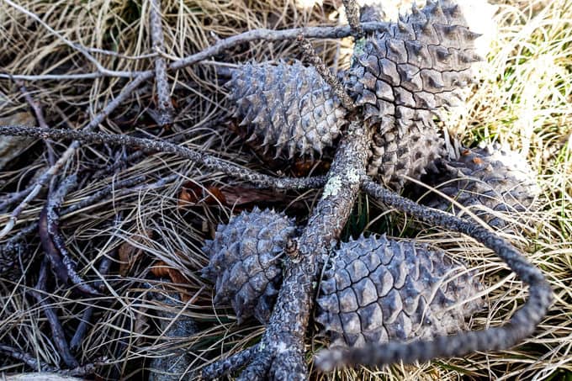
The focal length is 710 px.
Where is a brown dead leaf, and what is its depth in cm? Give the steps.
Location: (171, 275)
Edge pixels: (156, 262), (190, 297)
Apparent size = sqrt((190 - 156)^2 + (297 - 262)^2) = 49 px
Actual size ≈ 2.9 cm
Depth = focal length * actual size / apparent size = 710 * 2.9 / 49 = 42.0 cm
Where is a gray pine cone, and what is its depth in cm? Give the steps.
Location: (394, 292)
Edge pixels: (320, 295), (479, 288)
Apparent size = sqrt((479 - 320)^2 + (295 - 288)^2) = 159 px
Actual size ≈ 7.7 cm
Depth = focal length * actual size / apparent size = 710 * 7.7 / 159 = 34.4 cm
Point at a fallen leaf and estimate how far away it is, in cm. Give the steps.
Location: (130, 253)
Edge pixels: (119, 273), (147, 230)
Apparent size = sqrt((147 - 119)^2 + (273 - 230)^2) = 51 px
Actual size ≈ 3.1 cm
Depth = focal length * actual size / apparent size = 710 * 3.1 / 51 = 43.2 cm
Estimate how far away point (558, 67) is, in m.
0.47
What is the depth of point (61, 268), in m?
0.43
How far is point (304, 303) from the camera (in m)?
0.35
